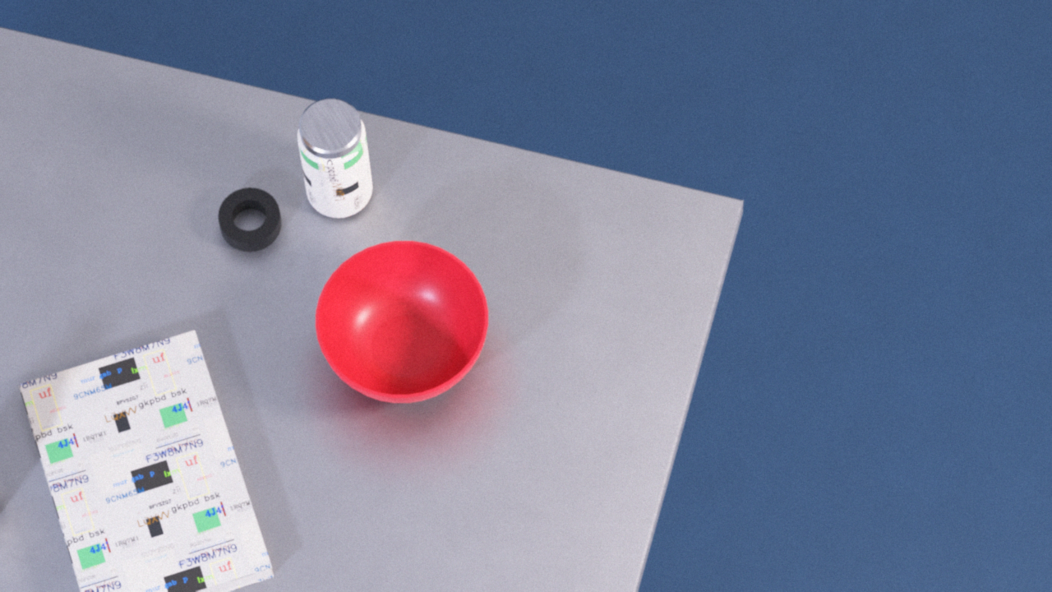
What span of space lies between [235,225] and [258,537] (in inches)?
12.41

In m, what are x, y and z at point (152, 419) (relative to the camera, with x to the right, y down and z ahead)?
(-0.340, 0.112, 3.351)

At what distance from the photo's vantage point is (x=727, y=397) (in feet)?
14.24

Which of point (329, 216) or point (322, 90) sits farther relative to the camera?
point (322, 90)

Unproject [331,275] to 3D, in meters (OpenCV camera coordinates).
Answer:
(-0.177, -0.019, 3.363)

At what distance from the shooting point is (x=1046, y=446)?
430.4 cm

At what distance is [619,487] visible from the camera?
3.34 meters

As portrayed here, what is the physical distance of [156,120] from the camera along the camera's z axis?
11.511 feet

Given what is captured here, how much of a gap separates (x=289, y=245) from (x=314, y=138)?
144 millimetres

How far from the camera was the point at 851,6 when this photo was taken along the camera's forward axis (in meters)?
4.56

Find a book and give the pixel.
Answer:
(145, 474)

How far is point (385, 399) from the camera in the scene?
3.32 metres

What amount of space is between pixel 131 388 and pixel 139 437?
49mm

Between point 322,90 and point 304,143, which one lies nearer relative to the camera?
point 304,143

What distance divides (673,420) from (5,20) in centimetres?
151.0

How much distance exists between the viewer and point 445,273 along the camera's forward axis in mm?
3391

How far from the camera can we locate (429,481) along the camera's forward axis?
3.35 m
